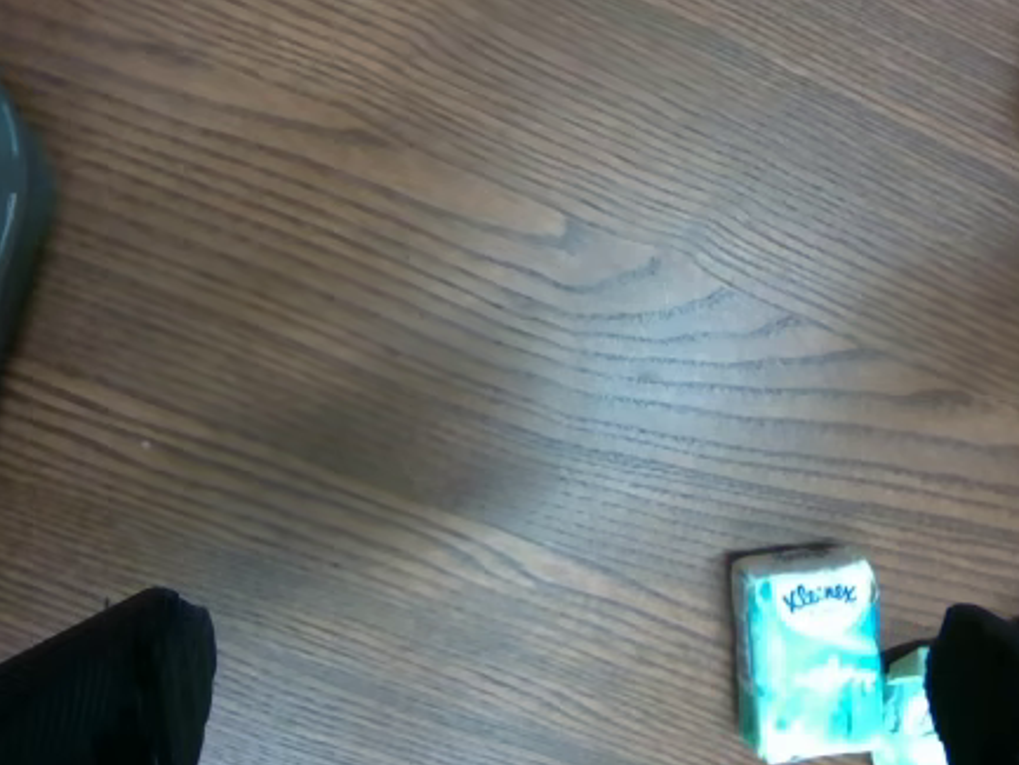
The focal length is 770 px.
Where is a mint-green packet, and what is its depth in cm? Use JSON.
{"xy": [803, 589], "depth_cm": 28.5}
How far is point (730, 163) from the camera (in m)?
0.30
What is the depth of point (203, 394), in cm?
27.8
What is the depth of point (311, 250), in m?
0.28
